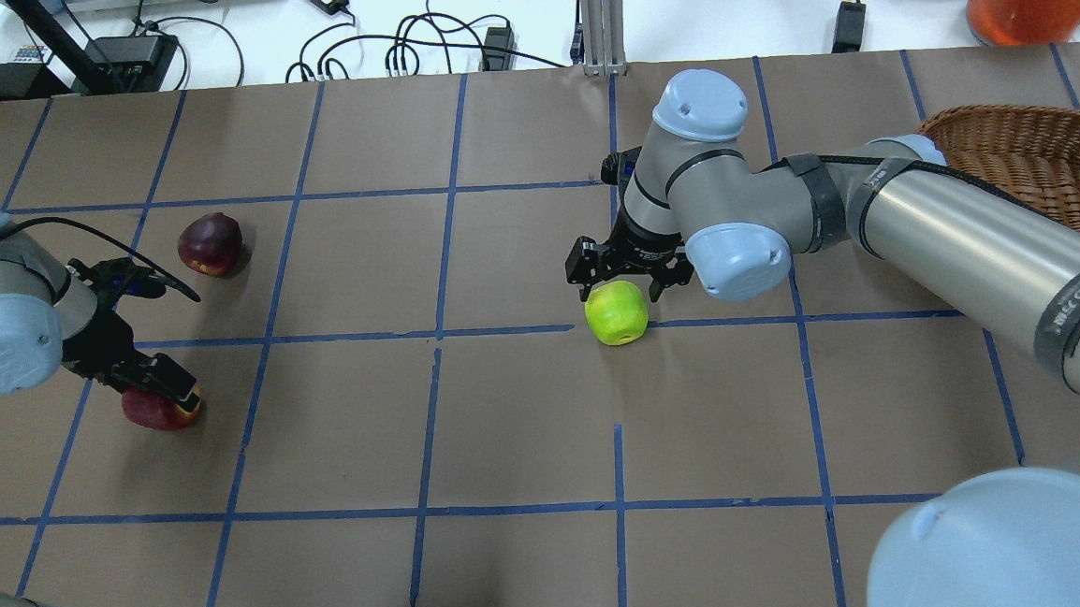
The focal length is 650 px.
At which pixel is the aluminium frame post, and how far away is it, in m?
(602, 21), 0.973 m
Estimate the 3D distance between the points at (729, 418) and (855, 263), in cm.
29.1
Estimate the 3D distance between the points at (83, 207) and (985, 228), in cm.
123.2
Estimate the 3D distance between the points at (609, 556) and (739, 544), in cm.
15.2
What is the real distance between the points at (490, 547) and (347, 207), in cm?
55.7
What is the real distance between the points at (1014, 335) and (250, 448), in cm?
84.1
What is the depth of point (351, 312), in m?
0.913
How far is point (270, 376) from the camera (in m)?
0.879
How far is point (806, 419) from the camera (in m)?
0.818
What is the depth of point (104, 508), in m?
0.822
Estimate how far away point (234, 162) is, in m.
1.041
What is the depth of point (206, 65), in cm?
124.2
